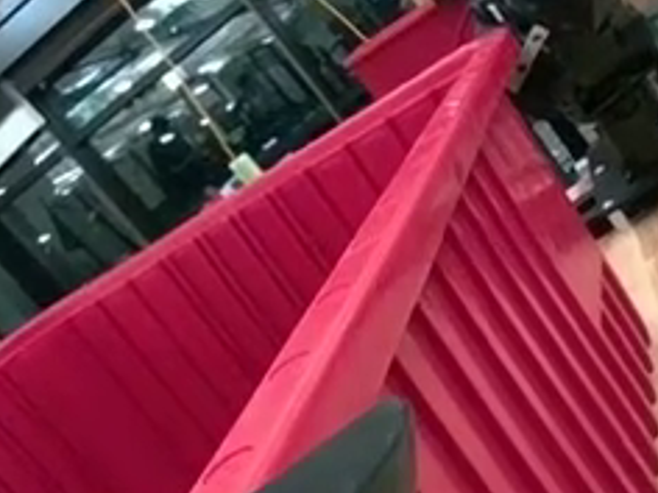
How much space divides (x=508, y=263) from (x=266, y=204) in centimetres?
28.6

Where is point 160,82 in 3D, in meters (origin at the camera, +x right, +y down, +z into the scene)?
(-0.888, -0.892, 5.205)

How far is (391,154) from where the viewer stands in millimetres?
584

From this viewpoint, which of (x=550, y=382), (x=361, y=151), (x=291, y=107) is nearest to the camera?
(x=550, y=382)

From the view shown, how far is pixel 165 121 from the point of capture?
5.23 meters

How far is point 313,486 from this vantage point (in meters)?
0.08

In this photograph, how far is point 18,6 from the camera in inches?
210.69

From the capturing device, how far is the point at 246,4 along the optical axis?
16.396 feet

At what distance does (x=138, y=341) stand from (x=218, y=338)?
2.42 inches

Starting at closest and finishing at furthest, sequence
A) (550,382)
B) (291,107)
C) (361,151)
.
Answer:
(550,382) < (361,151) < (291,107)

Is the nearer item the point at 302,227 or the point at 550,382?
the point at 550,382

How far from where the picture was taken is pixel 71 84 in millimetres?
5343

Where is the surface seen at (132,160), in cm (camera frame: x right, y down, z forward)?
(-105.9, -47.4, 531.6)

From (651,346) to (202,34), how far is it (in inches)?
189.85

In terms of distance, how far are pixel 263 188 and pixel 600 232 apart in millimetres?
285

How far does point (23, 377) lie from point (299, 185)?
266 millimetres

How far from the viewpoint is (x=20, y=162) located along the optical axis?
549.6 centimetres

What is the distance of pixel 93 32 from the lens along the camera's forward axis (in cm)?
526.3

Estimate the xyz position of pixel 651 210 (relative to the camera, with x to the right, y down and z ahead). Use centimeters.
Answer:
(25.5, -2.9, 68.7)

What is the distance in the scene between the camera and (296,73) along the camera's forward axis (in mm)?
4988

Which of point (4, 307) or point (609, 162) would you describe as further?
point (4, 307)

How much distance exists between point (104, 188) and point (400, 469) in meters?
5.44

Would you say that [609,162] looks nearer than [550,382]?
No
